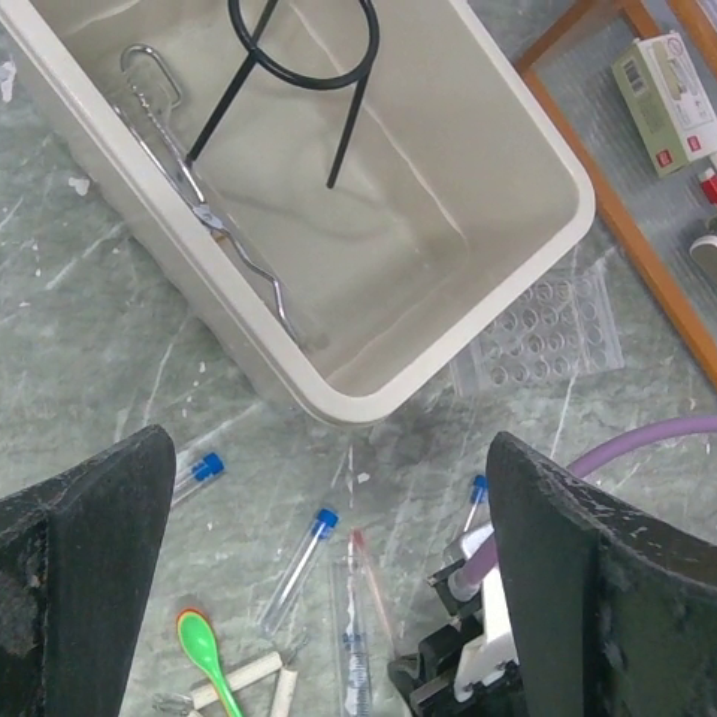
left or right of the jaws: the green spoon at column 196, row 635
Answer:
left
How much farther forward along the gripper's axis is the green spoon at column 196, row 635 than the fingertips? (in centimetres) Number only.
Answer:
3
